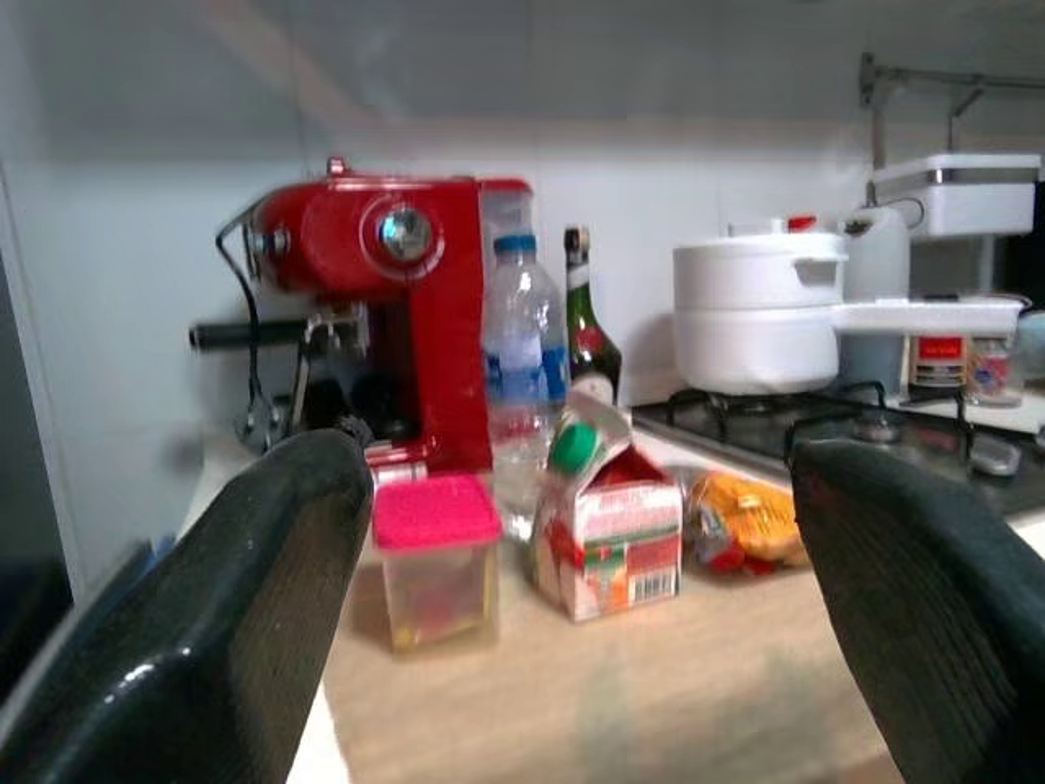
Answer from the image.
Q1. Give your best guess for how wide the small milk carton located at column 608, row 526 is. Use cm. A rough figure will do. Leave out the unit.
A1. 8

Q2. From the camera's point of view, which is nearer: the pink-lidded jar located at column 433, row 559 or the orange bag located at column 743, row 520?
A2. pink-lidded jar

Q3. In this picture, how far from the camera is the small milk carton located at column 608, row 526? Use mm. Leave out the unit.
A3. 356

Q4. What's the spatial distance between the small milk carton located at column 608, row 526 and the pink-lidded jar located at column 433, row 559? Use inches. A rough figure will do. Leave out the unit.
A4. 4

